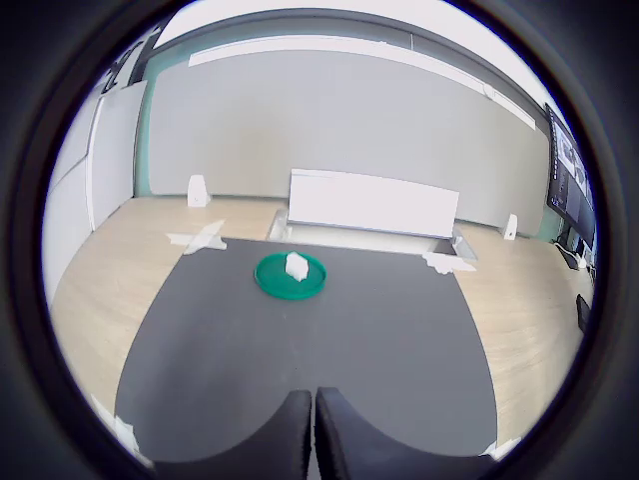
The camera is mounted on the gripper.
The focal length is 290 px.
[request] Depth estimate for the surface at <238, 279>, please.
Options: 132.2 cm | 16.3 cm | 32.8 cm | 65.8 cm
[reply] 32.8 cm
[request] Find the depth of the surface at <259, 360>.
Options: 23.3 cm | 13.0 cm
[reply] 23.3 cm
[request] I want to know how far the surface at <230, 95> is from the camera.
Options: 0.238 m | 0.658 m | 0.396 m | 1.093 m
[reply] 0.396 m
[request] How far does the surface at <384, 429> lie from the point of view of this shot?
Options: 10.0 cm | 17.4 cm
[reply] 17.4 cm
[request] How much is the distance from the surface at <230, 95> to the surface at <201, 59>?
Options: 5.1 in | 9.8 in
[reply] 5.1 in
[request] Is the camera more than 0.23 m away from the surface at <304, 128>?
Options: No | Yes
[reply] Yes
